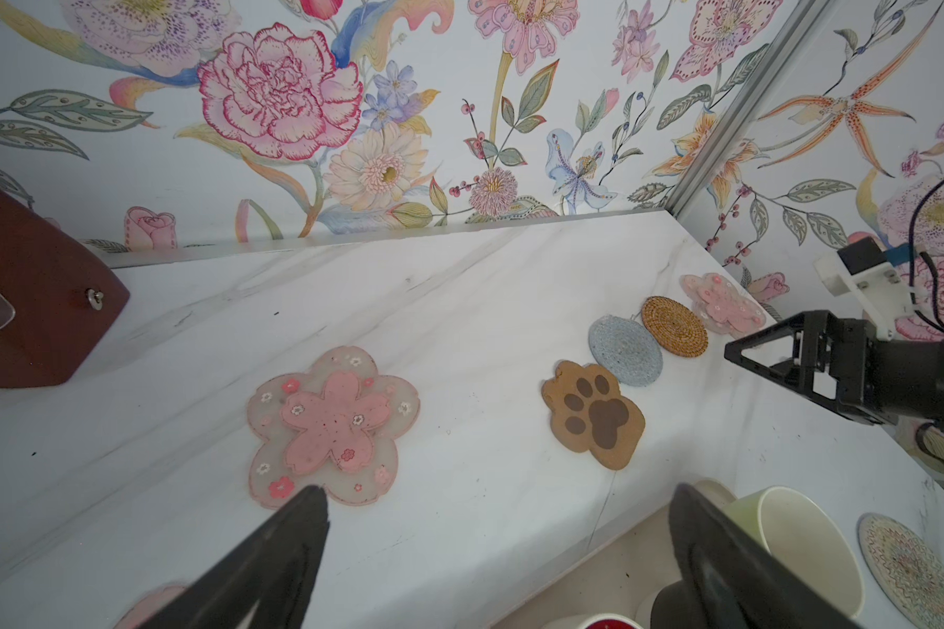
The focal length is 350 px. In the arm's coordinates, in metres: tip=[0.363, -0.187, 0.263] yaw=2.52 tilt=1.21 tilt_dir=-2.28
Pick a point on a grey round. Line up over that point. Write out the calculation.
Grey round: at (624, 346)
Where the gripper would land: (421, 603)
Offset right in the image ≈ 0.239 m
Offset up in the image ≈ 0.265 m
Image right, in the arm's axes = (cos(yaw), sin(yaw)) = (cos(2.52), sin(2.52)) = (-0.813, 0.582)
Image up, in the arm's axes = (-sin(yaw), cos(yaw)) = (-0.582, -0.813)
Move = offset right × image right + offset up × image up = 0.239 × (-0.813, 0.582) + 0.265 × (-0.582, -0.813) = (-0.349, -0.076) m
Goal = tip + move = (0.363, -0.187) + (-0.349, -0.076) = (0.014, -0.263) m
Distance to move = √((-0.349)² + (-0.076)²) = 0.357 m
Lined up before moving (within 0.02 m)? 0.357 ≥ 0.02, so no
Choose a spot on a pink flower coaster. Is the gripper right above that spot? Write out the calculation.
Pink flower coaster: at (330, 415)
Where the gripper would land: (421, 603)
Offset right in the image ≈ -0.106 m
Offset up in the image ≈ 0.133 m
Image right, in the arm's axes = (cos(yaw), sin(yaw)) = (cos(2.52), sin(2.52)) = (-0.813, 0.582)
Image up, in the arm's axes = (-sin(yaw), cos(yaw)) = (-0.582, -0.813)
Move = offset right × image right + offset up × image up = -0.106 × (-0.813, 0.582) + 0.133 × (-0.582, -0.813) = (0.009, -0.170) m
Goal = tip + move = (0.363, -0.187) + (0.009, -0.170) = (0.372, -0.357) m
Distance to move = √(0.009² + (-0.170)²) = 0.170 m
Lined up (within 0.02 m)? 0.170 ≥ 0.02, so no
